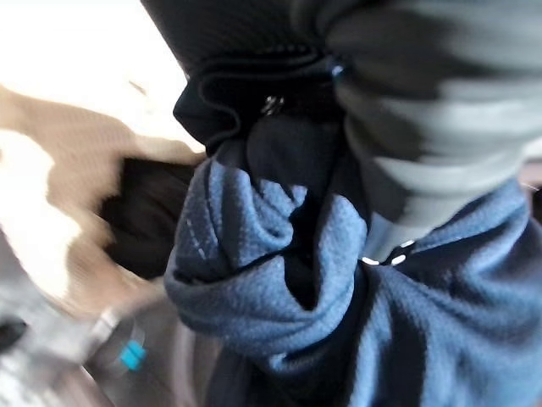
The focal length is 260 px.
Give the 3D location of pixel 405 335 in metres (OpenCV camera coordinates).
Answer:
(0.034, 0.031, 0.071)

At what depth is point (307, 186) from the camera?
0.068 m

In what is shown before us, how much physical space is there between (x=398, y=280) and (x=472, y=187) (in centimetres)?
3.1

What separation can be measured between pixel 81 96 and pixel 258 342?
1.111 ft

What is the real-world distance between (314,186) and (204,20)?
4.8 centimetres

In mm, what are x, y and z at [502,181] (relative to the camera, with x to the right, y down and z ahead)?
(61, -10, 72)

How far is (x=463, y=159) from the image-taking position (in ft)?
0.209

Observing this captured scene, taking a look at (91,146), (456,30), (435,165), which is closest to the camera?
(456,30)

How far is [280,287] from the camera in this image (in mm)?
61

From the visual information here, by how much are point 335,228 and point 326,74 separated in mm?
41

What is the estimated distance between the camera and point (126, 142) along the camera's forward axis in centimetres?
31.5

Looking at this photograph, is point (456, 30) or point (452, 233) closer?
point (456, 30)

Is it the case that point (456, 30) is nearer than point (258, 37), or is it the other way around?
point (456, 30)

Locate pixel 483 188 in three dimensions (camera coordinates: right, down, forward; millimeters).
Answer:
(54, -8, 70)

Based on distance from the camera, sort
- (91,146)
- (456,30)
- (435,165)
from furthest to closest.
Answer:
1. (91,146)
2. (435,165)
3. (456,30)

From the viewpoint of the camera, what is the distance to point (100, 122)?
0.976 feet

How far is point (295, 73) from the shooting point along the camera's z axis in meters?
0.070

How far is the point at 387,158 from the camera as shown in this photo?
6.6cm

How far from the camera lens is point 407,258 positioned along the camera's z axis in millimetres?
85

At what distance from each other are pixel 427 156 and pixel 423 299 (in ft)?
0.130

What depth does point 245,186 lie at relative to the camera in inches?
2.59
